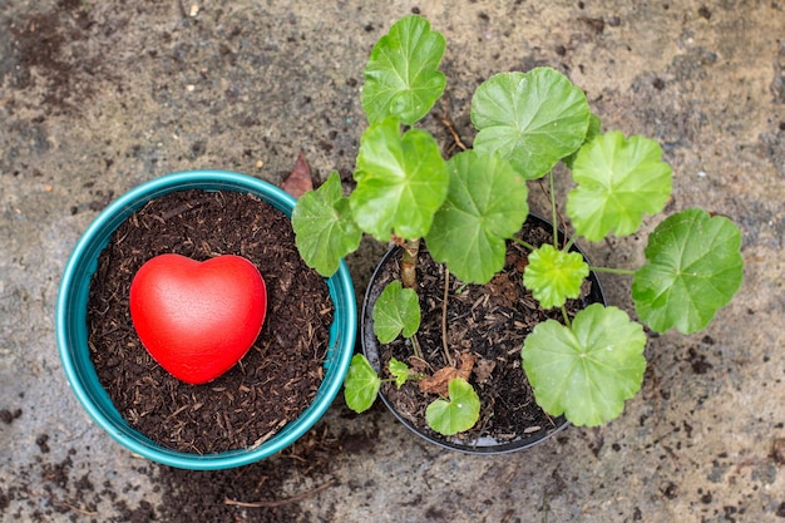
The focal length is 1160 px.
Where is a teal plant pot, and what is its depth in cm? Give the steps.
Location: (78, 324)
Opposite edges: (68, 266), (331, 399)
Apparent size = √((331 − 68)² + (399 − 266)²) = 295 px
Actual size ≈ 15.6 cm
Distance from the camera = focal length × actual size ÷ apparent size = 1160 × 15.6 ÷ 295 = 61.3 cm
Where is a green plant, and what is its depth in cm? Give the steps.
Location: (495, 216)
Opposite edges: (364, 133), (699, 329)
Apparent size = √((699 − 364)² + (329 − 133)²) = 388 px
Actual size ≈ 18.2 cm
Distance from the camera = focal length × actual size ÷ apparent size = 1160 × 18.2 ÷ 388 = 54.4 cm
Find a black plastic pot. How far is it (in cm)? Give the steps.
Location: (435, 438)
Opposite edges: (365, 297), (561, 430)
Apparent size = √((561 − 365)² + (430 − 297)²) = 237 px
Actual size ≈ 12.8 cm
Distance from the camera = focal length × actual size ÷ apparent size = 1160 × 12.8 ÷ 237 = 62.6 cm
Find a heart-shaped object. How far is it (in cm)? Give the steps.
Location: (197, 312)
Opposite edges: (131, 316), (266, 309)
Apparent size = √((266 − 131)² + (316 − 309)²) = 135 px
Actual size ≈ 6.8 cm
Distance from the camera = focal length × actual size ÷ apparent size = 1160 × 6.8 ÷ 135 = 58.4 cm
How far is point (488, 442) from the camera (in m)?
0.63
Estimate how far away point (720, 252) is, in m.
0.55
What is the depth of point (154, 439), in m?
0.63
